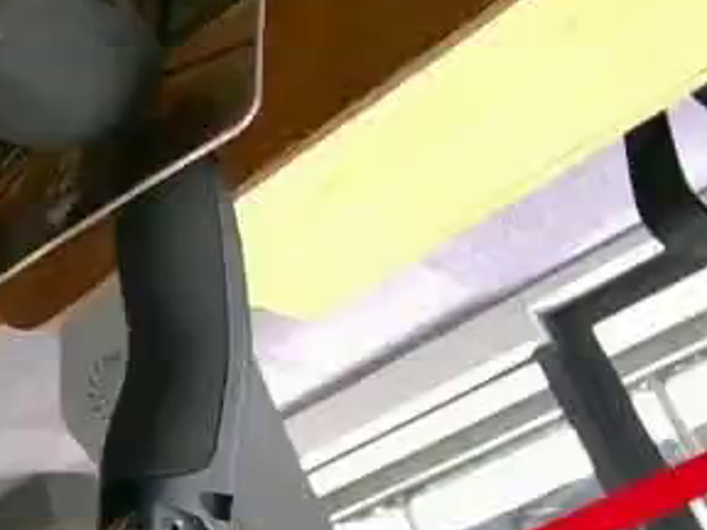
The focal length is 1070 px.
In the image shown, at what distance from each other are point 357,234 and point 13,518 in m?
2.86

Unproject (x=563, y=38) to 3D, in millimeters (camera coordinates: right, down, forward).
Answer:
(81, -91, 455)

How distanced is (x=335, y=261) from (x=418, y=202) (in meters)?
0.06

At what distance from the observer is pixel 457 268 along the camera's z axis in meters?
2.64

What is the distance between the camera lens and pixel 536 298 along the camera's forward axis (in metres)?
2.88

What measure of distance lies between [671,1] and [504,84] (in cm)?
7.1

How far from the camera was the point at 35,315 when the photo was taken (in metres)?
0.17

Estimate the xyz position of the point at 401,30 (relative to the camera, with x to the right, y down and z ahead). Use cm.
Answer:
(0.6, -3.2, 14.9)

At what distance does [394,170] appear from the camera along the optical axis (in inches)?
19.67

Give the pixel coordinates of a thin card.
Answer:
(67, 197)

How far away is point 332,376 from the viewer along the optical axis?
9.923ft

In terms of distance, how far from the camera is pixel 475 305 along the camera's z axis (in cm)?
293.5

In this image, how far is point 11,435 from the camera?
8.954 feet

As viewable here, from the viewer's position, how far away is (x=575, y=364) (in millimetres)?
3097
